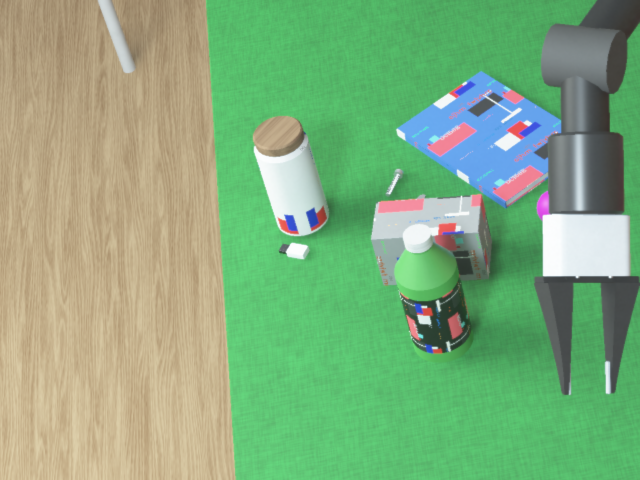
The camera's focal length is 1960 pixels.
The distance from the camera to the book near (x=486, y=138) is 2.37 m.
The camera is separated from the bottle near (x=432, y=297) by 2.07 m.
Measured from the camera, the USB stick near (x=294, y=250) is 2.31 m away.
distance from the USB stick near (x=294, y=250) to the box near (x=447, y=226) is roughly 0.21 m
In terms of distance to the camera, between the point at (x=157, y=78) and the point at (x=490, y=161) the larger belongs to the point at (x=157, y=78).
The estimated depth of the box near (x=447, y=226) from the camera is 2.18 m.
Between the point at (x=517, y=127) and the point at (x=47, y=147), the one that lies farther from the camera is the point at (x=47, y=147).
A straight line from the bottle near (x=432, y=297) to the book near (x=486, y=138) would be 0.36 m long.
